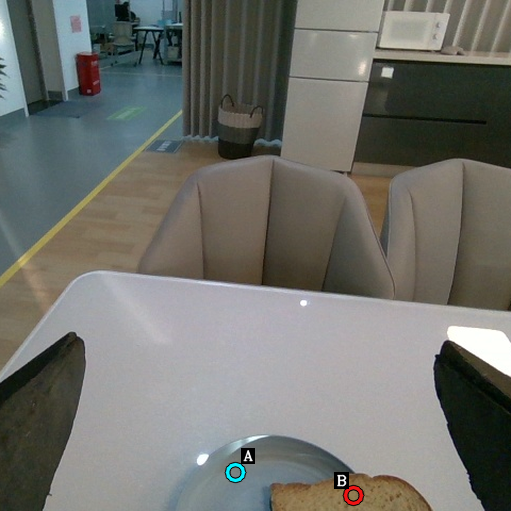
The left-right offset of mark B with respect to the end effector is 11.3 centimetres right.
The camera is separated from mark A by 43.5 centimetres.
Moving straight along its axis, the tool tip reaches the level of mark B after 14.8 centimetres.
